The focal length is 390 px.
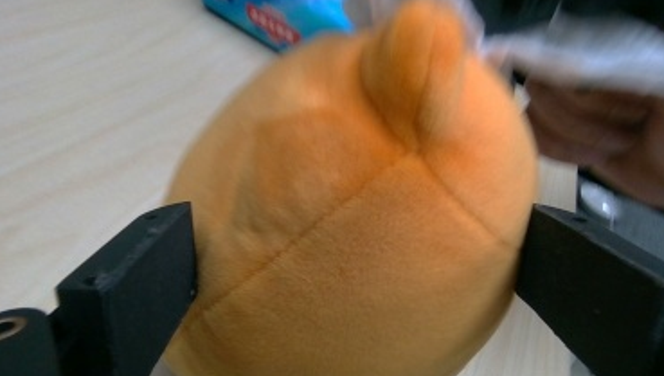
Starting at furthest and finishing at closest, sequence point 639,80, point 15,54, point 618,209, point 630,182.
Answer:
point 618,209 > point 15,54 > point 630,182 > point 639,80

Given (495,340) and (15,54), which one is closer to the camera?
(495,340)

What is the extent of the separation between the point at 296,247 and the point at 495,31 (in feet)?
0.248

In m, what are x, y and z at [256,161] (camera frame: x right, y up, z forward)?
(-0.017, 0.006, 0.088)

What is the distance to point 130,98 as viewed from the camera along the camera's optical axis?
0.255 m

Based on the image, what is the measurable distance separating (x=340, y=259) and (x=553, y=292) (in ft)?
0.152

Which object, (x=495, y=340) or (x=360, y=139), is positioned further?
(x=495, y=340)

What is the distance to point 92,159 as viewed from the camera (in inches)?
8.30

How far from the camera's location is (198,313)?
0.087m

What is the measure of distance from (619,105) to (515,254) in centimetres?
10.9

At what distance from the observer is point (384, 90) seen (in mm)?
74

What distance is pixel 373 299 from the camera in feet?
0.261

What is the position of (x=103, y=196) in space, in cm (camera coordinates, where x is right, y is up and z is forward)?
(-11.7, -0.5, 19.6)

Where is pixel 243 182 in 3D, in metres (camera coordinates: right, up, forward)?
(-0.019, 0.001, 0.085)

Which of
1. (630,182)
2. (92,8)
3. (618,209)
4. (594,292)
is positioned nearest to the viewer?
(594,292)

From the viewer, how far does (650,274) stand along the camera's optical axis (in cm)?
6.3

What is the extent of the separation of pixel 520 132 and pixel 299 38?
10.52 inches

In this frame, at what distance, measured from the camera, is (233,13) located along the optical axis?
13.67 inches

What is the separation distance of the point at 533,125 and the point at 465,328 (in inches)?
5.21

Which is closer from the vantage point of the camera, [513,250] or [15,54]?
[513,250]

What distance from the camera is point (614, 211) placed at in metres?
1.454

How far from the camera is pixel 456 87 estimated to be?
7.3cm

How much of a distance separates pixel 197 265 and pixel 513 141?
75 millimetres
